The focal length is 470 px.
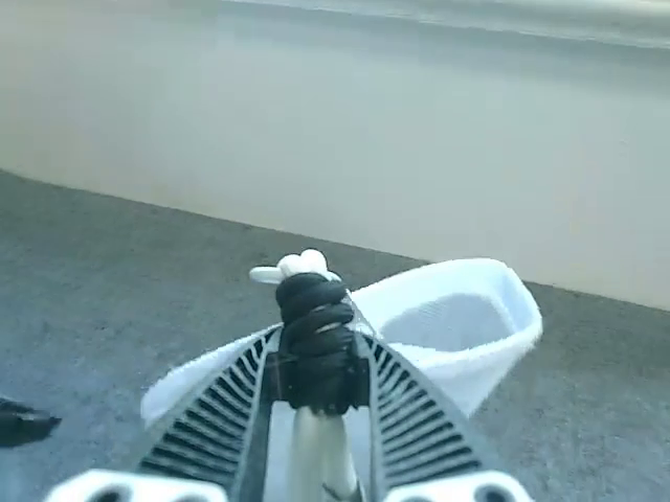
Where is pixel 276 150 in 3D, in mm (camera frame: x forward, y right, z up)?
(490, -74, 106)

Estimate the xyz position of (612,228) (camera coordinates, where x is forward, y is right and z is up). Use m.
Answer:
(0.434, 0.243, 0.021)

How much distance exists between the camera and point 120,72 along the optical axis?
19.44 inches

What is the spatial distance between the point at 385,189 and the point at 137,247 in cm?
28.1

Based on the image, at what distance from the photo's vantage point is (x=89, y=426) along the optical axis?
1.106 ft

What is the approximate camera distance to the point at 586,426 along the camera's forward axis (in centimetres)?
35.7

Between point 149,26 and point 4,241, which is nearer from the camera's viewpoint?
point 149,26

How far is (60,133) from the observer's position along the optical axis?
56.5 cm

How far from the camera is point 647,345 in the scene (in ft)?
1.416

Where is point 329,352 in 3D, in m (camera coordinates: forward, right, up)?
(0.115, -0.005, -0.025)

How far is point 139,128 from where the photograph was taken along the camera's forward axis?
1.726ft

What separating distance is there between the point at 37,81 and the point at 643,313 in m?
0.695

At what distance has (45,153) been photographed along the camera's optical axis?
23.21 inches

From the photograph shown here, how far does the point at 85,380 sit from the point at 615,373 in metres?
0.433

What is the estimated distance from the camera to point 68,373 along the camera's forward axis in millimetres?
375

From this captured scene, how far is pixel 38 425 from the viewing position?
0.336m

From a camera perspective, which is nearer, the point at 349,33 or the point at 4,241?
the point at 349,33

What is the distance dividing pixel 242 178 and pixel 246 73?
11.4 cm

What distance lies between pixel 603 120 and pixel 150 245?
462mm

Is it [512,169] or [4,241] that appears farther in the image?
[4,241]

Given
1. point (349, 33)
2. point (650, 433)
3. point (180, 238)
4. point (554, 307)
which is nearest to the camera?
point (650, 433)

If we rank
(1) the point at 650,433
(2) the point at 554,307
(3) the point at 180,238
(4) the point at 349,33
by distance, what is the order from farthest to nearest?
(3) the point at 180,238
(2) the point at 554,307
(4) the point at 349,33
(1) the point at 650,433

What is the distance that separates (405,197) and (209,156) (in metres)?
0.220
